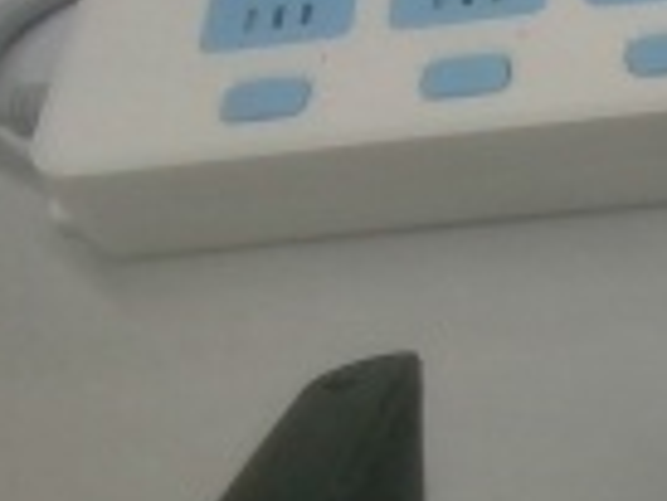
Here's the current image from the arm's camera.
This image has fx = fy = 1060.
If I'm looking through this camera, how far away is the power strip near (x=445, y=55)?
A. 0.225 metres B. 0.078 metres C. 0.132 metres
A
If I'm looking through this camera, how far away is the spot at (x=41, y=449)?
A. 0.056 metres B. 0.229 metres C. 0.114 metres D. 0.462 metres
B
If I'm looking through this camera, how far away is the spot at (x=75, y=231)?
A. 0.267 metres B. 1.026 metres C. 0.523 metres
A
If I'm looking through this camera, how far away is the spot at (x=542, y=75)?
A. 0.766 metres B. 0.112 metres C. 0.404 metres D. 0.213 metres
D
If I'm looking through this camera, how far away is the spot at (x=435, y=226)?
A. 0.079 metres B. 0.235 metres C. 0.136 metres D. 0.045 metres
B
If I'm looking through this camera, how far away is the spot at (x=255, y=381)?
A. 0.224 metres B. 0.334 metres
A
